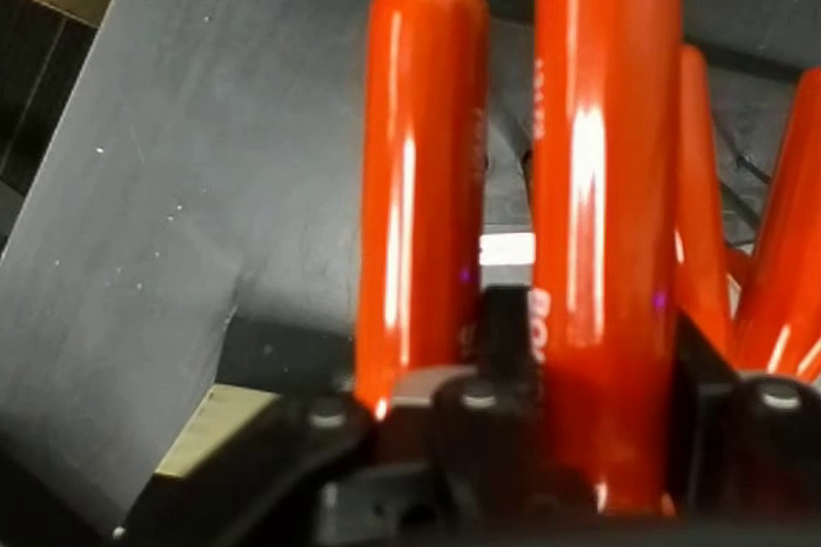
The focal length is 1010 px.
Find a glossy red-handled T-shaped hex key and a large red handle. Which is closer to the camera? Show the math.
Glossy red-handled T-shaped hex key: pixel (604, 313), depth ≈ 13.5 cm
Large red handle: pixel (426, 17), depth ≈ 16.2 cm
Depths: 13.5 < 16.2
Closer to the camera: glossy red-handled T-shaped hex key
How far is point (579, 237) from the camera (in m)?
0.137
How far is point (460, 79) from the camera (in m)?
0.162
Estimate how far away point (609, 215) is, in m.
0.136
